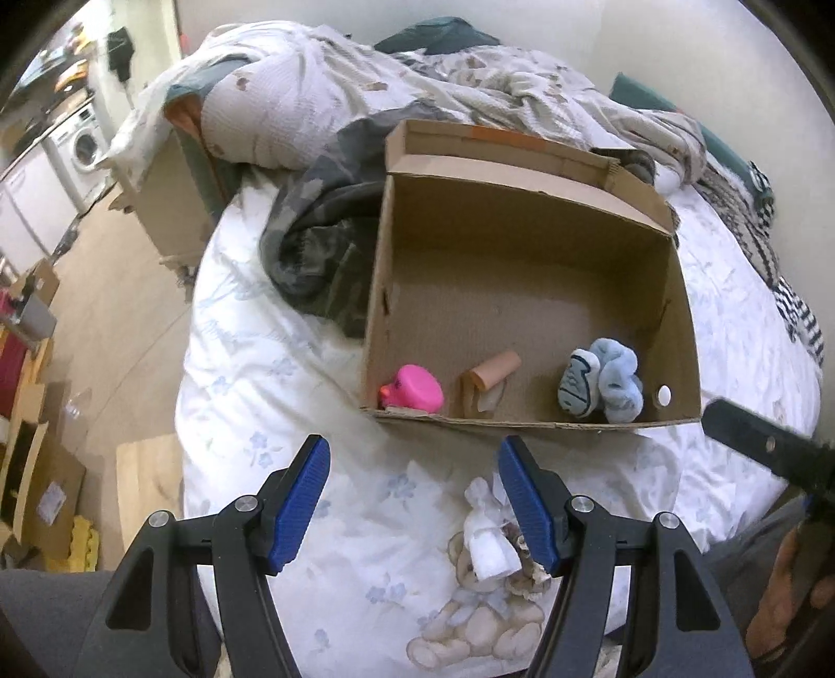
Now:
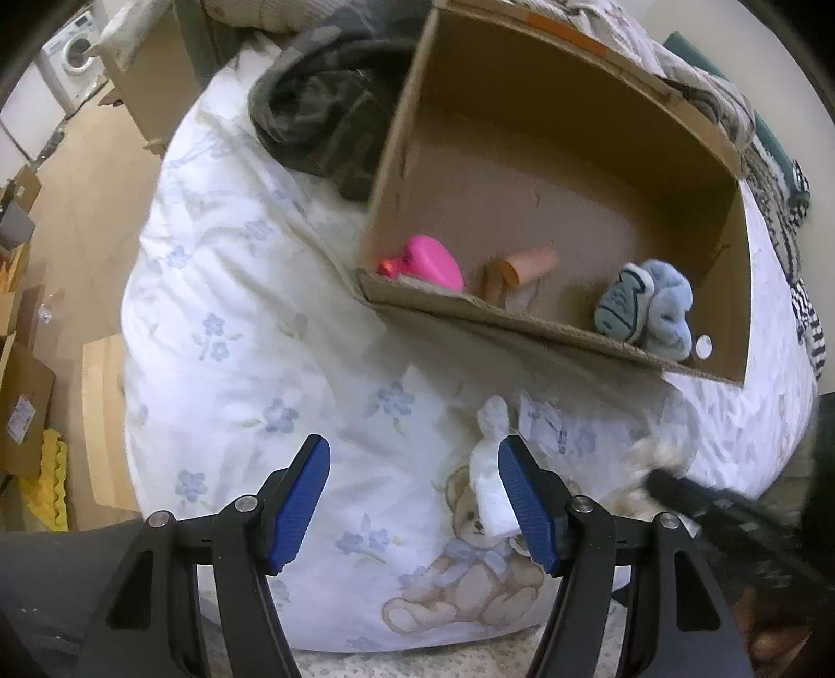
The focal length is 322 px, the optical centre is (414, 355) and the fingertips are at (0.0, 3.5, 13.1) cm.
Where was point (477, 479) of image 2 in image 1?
[469, 540]
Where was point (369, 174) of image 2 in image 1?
[363, 317]
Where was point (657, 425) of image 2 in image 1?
[634, 472]
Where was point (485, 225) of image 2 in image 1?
[457, 344]
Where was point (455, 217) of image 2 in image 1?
[432, 342]
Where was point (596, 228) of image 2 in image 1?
[551, 321]
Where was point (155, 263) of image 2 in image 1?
[203, 390]
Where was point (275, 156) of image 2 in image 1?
[288, 301]
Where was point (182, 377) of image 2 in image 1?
[237, 479]
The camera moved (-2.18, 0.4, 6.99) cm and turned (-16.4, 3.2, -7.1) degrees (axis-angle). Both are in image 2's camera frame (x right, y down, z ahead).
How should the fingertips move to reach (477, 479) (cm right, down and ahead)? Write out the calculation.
In image 1: (469, 540)
Lens distortion: large, but it mostly cancels out here
With the camera's turn undone = (469, 540) rotated by (16.4, -3.2, 7.1) degrees = (430, 435)
Disparity in x = 430 − 477 = -47 px
Pixels from centre = 430 − 414 = 16 px
Depth = (focal length × move right − pixels from centre × move ahead) ÷ disparity = (322 × (-2.18) − 16 × 6.99) ÷ (-47) = (-701.96 − 111.84) ÷ (-47) = -813.8 ÷ (-47) = 17.3 cm
Right of the camera ≈ 3.6 cm
Down from the camera ≈ 7.2 cm
From the fingertips = (right, down, depth) − fingertips = (3.6, 7.2, 17.3) − (0.0, 3.5, 13.1) = (3.6, 3.7, 4.2) cm
Between the fingers? no
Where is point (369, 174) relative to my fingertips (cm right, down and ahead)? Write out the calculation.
In image 1: (363, 317)
Lens distortion: too large to triangulate
Depth by eye ≈ 20.6 cm
Right of the camera ≈ -3.3 cm
Down from the camera ≈ -13.1 cm
From the fingertips = (right, down, depth) − fingertips = (-3.3, -13.1, 20.6) − (0.0, 3.5, 13.1) = (-3.3, -16.6, 7.5) cm
Between the fingers? no
